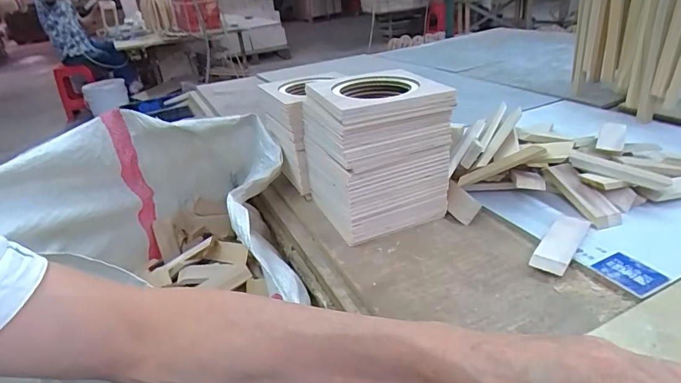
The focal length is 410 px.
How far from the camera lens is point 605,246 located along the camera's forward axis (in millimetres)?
395

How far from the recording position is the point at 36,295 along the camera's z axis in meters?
0.241

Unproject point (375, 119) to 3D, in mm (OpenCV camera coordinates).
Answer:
(33, -67, 386)

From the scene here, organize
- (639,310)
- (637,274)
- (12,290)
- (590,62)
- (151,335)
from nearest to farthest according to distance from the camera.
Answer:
(12,290) → (151,335) → (639,310) → (637,274) → (590,62)

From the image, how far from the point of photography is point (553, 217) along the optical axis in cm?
43.9

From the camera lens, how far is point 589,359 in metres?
0.191

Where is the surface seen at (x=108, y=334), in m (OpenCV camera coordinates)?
(-0.145, 0.089, 0.257)

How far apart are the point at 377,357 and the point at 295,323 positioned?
0.056 meters

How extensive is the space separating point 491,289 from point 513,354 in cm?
16.8

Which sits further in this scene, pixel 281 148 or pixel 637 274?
pixel 281 148

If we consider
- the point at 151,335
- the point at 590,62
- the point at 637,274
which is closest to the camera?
the point at 151,335

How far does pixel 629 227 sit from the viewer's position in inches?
16.59

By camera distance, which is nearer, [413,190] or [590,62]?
[413,190]

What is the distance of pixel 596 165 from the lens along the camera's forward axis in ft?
1.470

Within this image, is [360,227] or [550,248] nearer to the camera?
[550,248]

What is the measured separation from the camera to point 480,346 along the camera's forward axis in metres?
0.219

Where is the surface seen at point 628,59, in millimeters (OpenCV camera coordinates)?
(470, -216, 670)

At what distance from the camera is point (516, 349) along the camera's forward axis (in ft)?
0.689

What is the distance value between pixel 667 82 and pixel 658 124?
6.3 centimetres

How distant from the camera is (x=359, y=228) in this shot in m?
0.439

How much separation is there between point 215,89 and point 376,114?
3.398 feet

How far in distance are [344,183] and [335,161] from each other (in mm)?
32

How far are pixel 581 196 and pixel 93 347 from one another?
45.3cm
